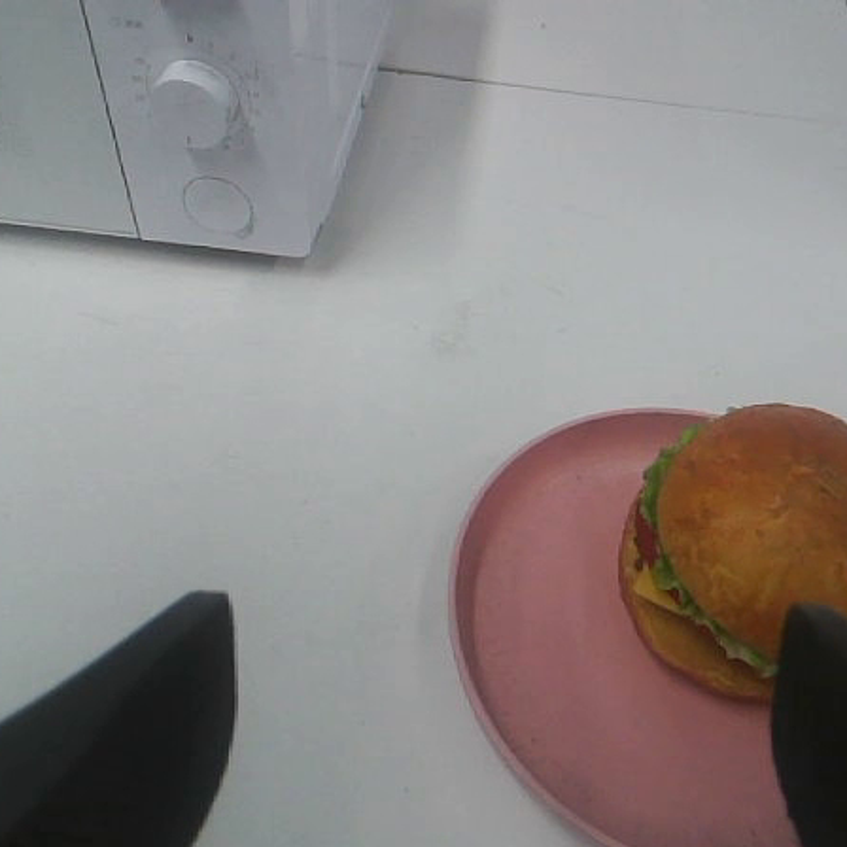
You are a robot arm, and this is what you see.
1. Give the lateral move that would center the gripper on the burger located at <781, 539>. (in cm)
Right: 9.3 centimeters.
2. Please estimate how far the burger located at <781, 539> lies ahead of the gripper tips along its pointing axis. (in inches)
7.1 inches.
